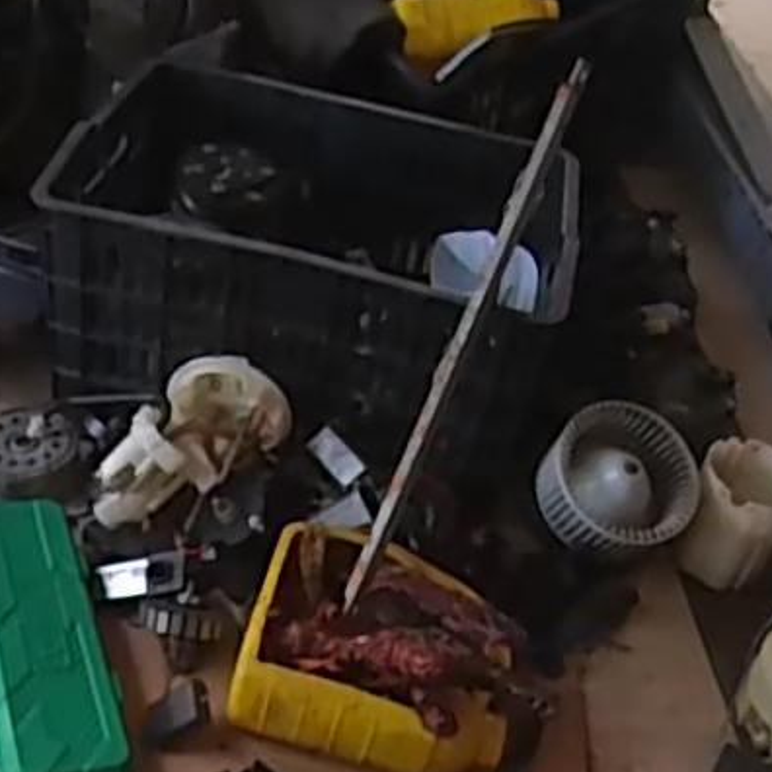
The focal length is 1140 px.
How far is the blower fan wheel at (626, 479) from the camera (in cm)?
111.3
